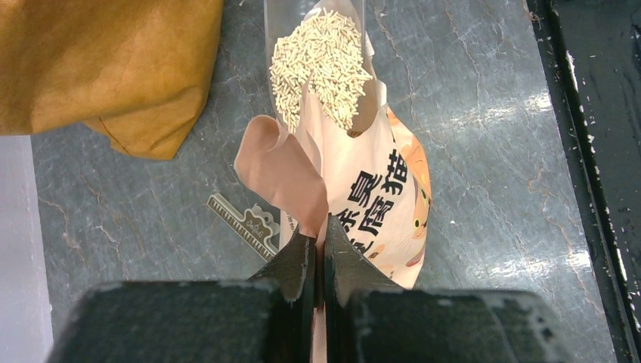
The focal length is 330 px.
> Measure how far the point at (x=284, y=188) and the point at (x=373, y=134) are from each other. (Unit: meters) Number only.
0.069
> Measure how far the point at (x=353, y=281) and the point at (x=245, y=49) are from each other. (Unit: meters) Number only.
0.414
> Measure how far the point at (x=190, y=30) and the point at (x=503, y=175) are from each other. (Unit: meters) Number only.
0.359
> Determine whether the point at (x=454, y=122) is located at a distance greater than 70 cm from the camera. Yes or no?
No.
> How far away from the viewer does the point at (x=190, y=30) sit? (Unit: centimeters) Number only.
32.4
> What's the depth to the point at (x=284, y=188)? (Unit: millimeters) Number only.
136
